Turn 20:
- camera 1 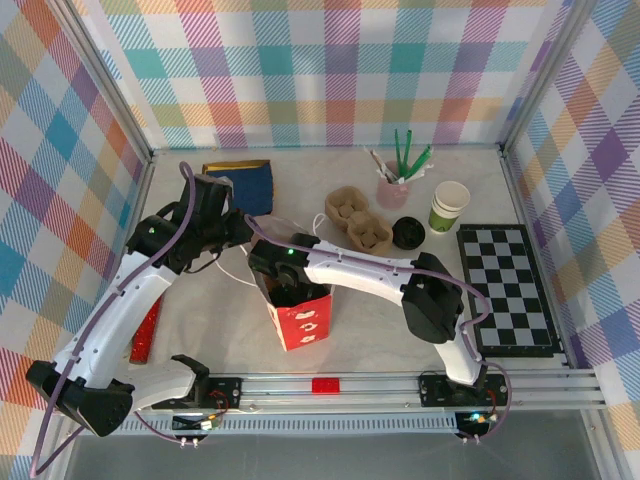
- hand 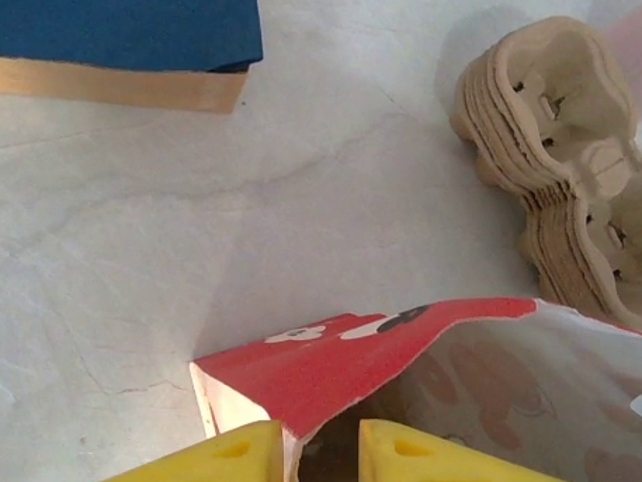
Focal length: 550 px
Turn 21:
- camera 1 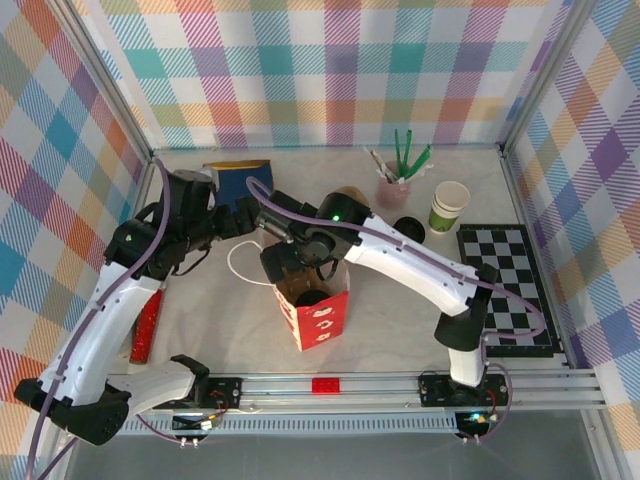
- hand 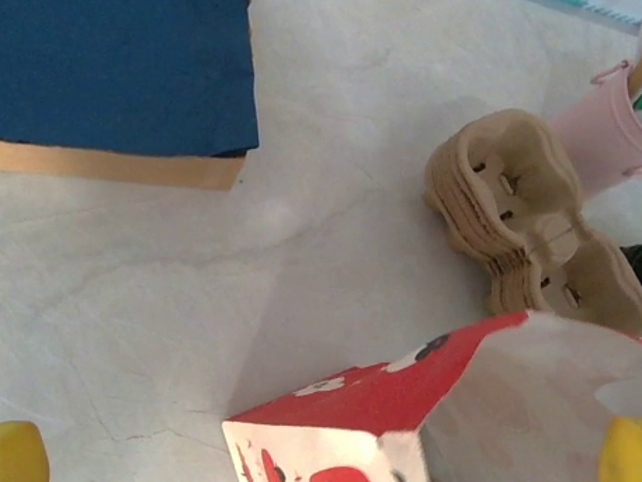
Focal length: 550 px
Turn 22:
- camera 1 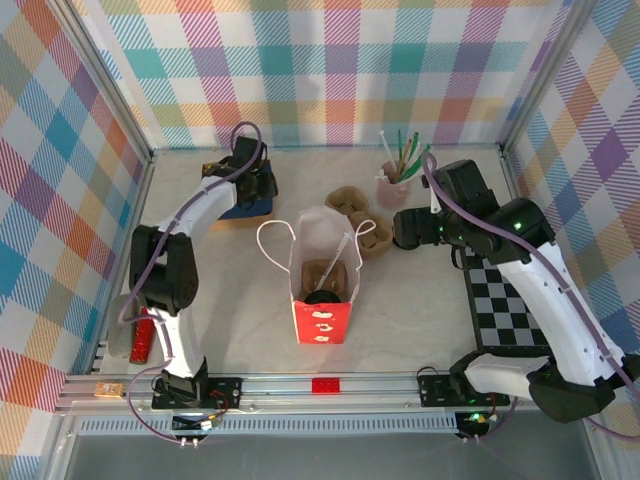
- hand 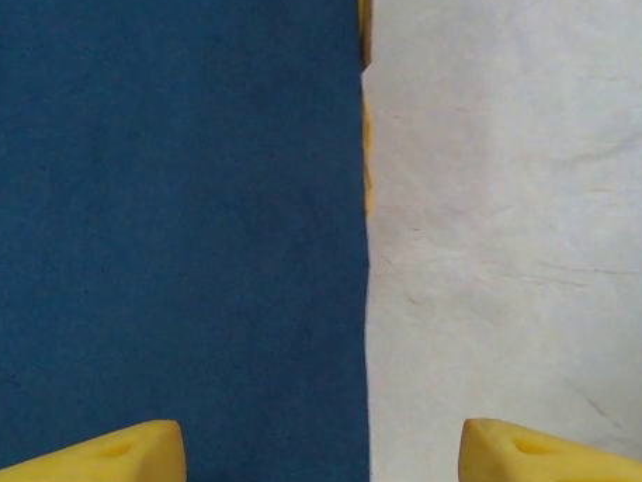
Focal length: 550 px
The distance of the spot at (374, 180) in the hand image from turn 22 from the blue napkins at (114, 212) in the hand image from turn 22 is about 4.1 in.
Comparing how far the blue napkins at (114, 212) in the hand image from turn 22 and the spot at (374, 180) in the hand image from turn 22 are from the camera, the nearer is the blue napkins at (114, 212) in the hand image from turn 22.
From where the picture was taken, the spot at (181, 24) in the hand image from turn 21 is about 16.4 in away.
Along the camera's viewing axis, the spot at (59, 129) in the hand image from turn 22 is 7.1 in out.
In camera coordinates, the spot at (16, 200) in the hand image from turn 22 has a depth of 6.9 in.
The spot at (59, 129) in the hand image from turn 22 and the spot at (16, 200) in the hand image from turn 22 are 1.1 in apart.
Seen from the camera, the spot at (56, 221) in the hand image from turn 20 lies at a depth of 13.0 in.
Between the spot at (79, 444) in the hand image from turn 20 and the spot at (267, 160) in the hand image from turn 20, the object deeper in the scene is the spot at (267, 160) in the hand image from turn 20.
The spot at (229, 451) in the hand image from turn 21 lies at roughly 14.8 in from the camera.
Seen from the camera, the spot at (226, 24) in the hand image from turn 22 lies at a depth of 7.4 in.
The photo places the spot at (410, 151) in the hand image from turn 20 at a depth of 16.5 in.
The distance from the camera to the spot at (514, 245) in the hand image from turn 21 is 16.0 in.
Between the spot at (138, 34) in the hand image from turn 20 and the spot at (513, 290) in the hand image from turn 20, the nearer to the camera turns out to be the spot at (138, 34) in the hand image from turn 20.
